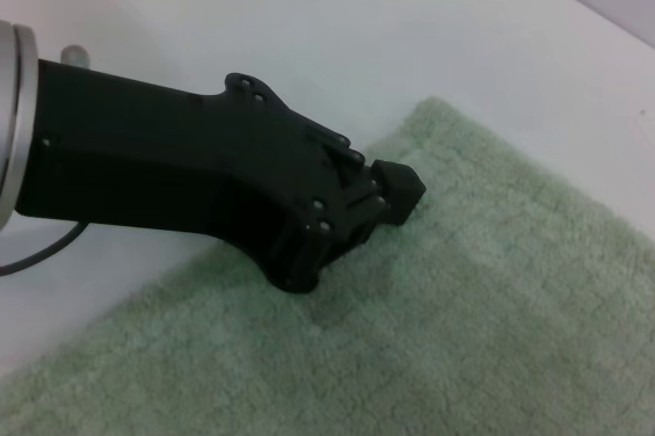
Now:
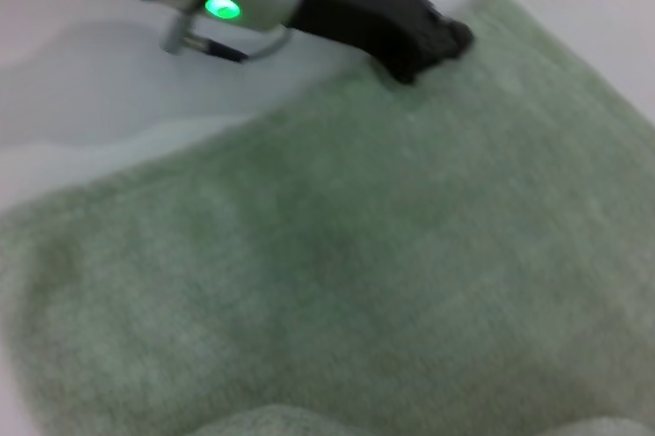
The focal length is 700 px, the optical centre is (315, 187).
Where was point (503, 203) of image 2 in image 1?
out of view
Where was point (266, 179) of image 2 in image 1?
out of view
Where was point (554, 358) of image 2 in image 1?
out of view
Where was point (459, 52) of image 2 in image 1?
[392, 211]
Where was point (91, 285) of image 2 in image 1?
out of view
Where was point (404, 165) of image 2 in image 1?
out of view
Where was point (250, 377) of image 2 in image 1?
out of view
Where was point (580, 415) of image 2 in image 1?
out of view
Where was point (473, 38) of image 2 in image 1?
[415, 184]
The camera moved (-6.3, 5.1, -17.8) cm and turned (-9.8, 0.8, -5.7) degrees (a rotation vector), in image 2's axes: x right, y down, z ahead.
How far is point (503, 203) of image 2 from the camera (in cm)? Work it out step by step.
Match in image 1: out of view, so can't triangulate
Depth by eye ≈ 39.6 cm
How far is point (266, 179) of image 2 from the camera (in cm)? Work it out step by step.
Match in image 1: out of view, so can't triangulate
Depth by eye ≈ 39.1 cm
